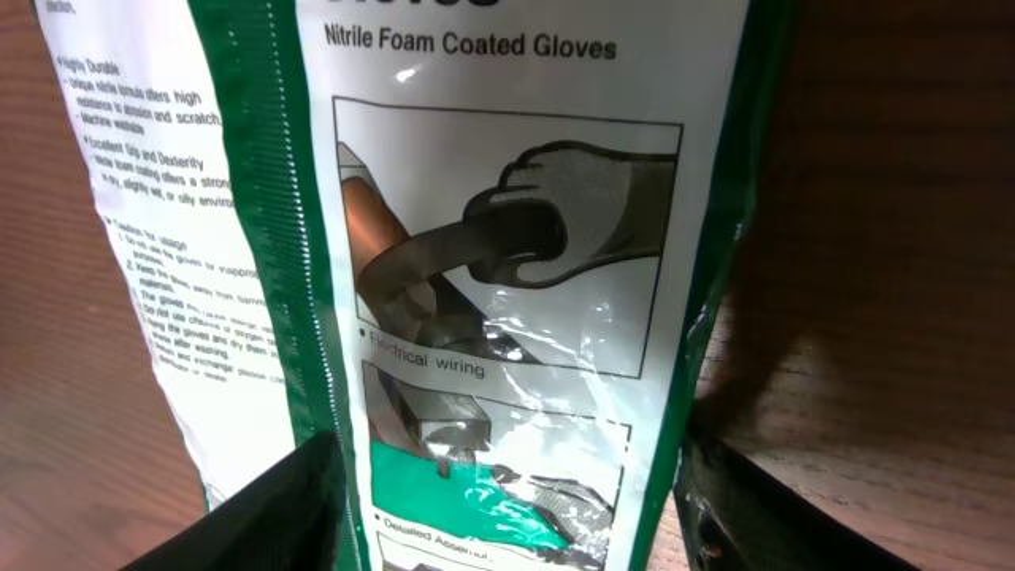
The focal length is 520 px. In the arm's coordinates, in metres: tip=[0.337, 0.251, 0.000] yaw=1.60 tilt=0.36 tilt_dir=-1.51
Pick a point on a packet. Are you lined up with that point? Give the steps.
Packet: pixel (492, 149)
Going straight down, the gripper lands at: (506, 462)
Gap right in the image ≈ -0.004 m
Gap up in the image ≈ 0.057 m
Image right, in the arm's axes = (cos(yaw), sin(yaw)) = (cos(1.60), sin(1.60)) = (-0.029, 1.000)
Image up, in the arm's axes = (-sin(yaw), cos(yaw)) = (-1.000, -0.029)
Move = gap right × image right + gap up × image up = -0.004 × (-0.029, 1.000) + 0.057 × (-1.000, -0.029) = (-0.057, -0.006) m
New position = tip + move = (0.337, 0.251) + (-0.057, -0.006) = (0.280, 0.245) m
Distance to move = √((-0.057)² + (-0.006)²) = 0.057 m
Lined up (within 0.02 m)? 0.057 ≥ 0.02, so no
